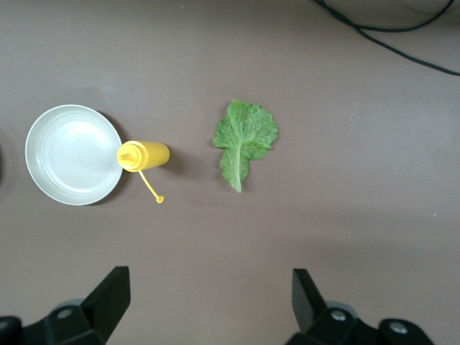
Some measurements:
Check the distance from my fingertips to the green lettuce leaf at pixel column 246, row 132. [cm]
=> 39.7cm from the fingertips.
For the gripper to line up with the yellow squeeze bottle at pixel column 136, row 156, what vertical move in the gripper's frame is needed, in cm?
=> Should be 5.6cm up.
Is the yellow squeeze bottle at pixel column 136, row 156 positioned to the left or right of the gripper in this frame?
=> Looks like left.
how much further does the gripper need to advance to be level with the yellow squeeze bottle at pixel column 136, row 156
[cm]
=> 25.8cm.
